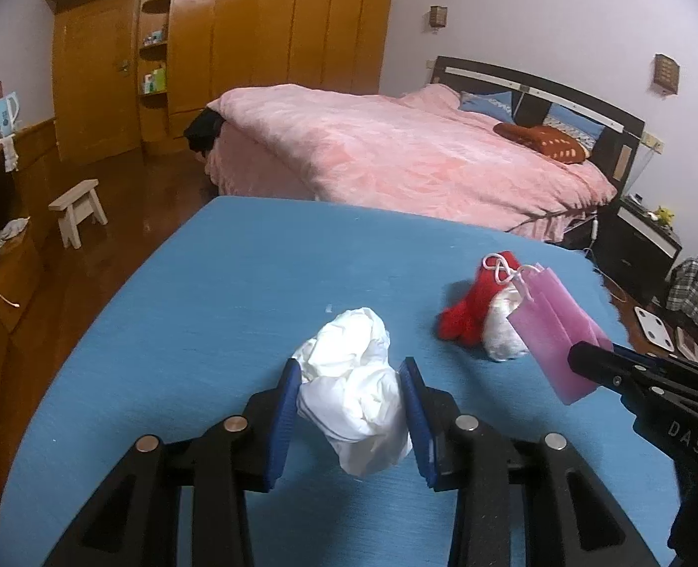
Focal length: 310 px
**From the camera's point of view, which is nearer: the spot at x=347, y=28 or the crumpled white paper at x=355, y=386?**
the crumpled white paper at x=355, y=386

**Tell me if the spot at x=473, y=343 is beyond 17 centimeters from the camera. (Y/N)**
Y

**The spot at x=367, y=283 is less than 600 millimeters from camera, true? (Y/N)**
Y

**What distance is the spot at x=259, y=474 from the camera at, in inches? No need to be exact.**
around 2 inches

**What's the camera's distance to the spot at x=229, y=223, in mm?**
around 350 millimeters

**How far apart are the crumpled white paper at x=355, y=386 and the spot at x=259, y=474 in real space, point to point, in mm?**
around 53 millimeters

